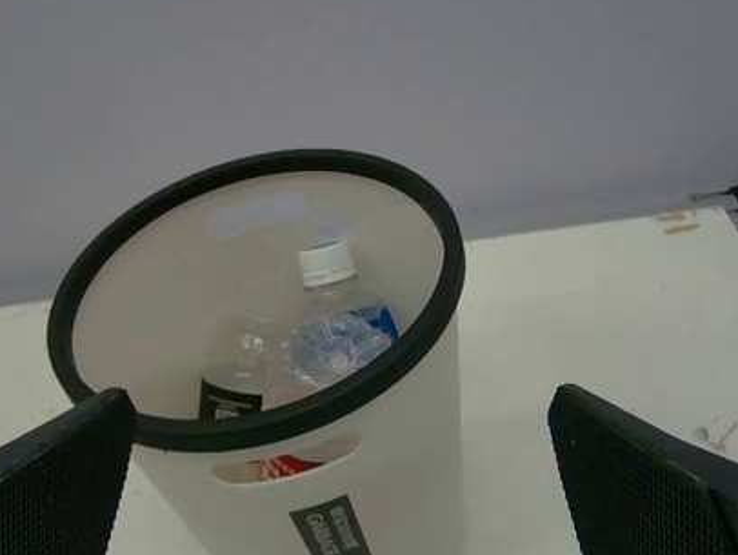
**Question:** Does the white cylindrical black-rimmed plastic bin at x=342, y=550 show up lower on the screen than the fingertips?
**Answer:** Yes

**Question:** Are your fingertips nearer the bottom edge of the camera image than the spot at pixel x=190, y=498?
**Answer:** No

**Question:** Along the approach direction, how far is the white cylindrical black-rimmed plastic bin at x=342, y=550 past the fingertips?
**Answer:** Approx. 5 cm

